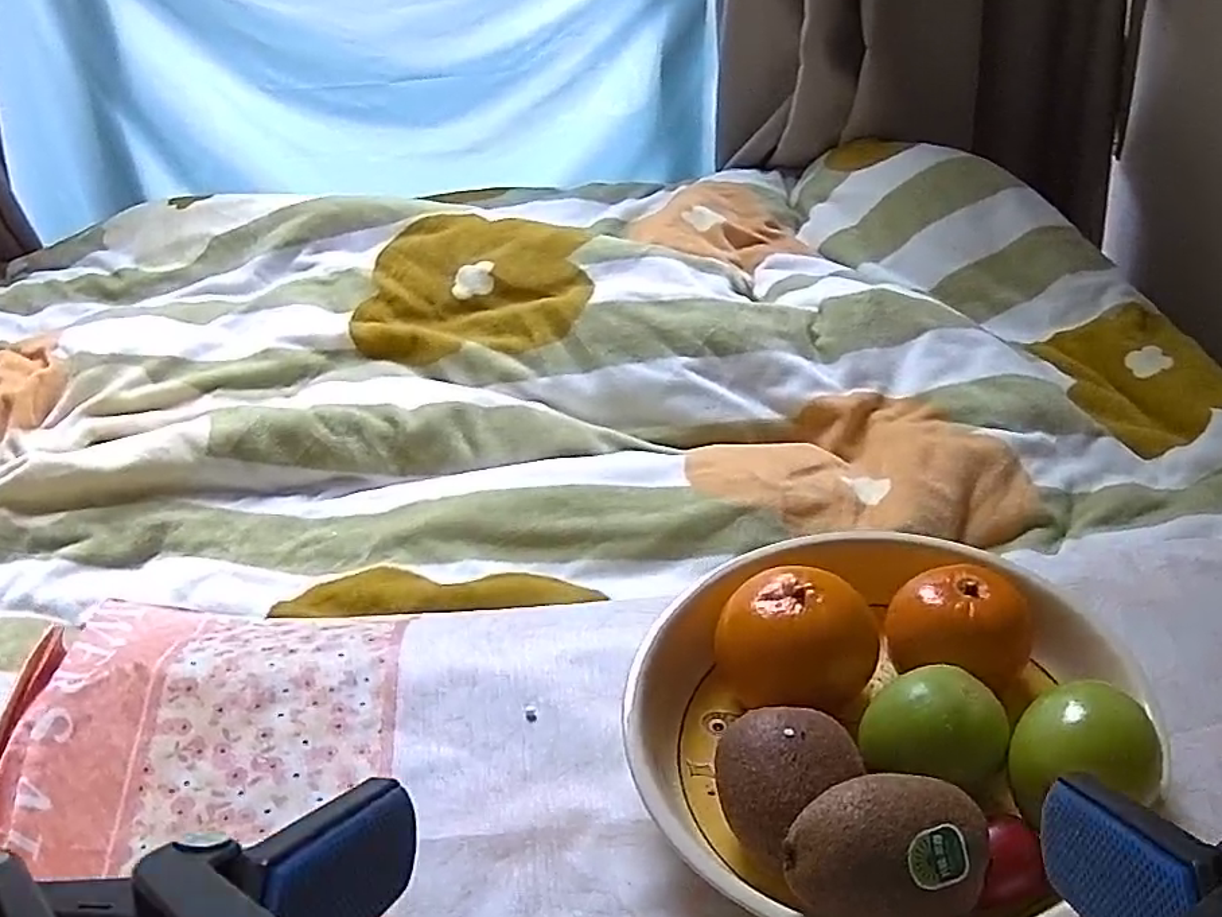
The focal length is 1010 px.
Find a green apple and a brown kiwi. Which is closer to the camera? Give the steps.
Green apple: at (933, 721), depth ≈ 33.1 cm
Brown kiwi: at (888, 855), depth ≈ 27.5 cm
Compare the depths: 27.5 < 33.1
Closer to the camera: brown kiwi
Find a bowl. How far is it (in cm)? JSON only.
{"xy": [678, 708], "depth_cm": 38.0}
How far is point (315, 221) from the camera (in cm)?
106.7
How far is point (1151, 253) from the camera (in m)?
1.356
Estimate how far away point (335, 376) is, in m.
0.904
